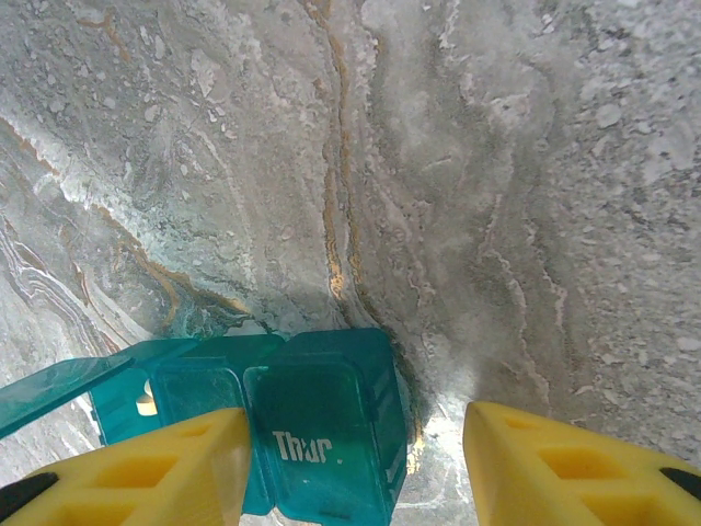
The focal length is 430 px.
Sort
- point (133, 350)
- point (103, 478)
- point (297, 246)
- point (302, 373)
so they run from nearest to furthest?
point (103, 478) < point (302, 373) < point (297, 246) < point (133, 350)

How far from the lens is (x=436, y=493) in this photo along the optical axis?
10.8cm

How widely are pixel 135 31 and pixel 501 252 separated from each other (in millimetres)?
111

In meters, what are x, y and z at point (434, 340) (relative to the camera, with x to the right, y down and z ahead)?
(0.019, 0.018, 0.100)

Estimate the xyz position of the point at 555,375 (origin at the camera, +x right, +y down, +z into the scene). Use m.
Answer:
(0.044, 0.024, 0.091)

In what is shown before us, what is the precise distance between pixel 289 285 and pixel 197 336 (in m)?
0.038

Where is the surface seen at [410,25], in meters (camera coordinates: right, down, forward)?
(0.012, -0.049, 0.088)

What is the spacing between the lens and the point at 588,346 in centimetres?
8.8

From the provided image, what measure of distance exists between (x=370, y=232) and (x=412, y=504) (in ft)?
0.238

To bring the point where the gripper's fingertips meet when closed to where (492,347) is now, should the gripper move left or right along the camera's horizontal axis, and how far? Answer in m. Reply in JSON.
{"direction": "right", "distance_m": 0.030}

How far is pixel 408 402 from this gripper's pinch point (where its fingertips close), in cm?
1.8

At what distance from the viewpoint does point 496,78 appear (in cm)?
8.4

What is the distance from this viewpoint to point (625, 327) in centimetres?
8.4

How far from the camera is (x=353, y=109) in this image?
0.315 feet

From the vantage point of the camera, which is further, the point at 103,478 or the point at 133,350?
the point at 133,350

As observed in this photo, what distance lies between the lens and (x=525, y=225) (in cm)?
8.8

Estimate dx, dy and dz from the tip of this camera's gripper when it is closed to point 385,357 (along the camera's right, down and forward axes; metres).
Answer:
(0.006, -0.014, 0.003)

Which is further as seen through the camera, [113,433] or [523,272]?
[113,433]

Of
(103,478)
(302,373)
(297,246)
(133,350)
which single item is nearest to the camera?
(103,478)

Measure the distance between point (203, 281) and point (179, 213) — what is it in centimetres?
2.0

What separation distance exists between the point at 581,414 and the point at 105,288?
0.141 metres

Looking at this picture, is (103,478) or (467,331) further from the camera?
(467,331)

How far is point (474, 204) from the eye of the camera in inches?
3.56

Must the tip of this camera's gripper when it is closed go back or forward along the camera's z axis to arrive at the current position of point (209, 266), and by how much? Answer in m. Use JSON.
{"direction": "forward", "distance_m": 0.028}

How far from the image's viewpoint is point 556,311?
0.291ft

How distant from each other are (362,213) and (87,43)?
0.314 feet

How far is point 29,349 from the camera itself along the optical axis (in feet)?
0.534
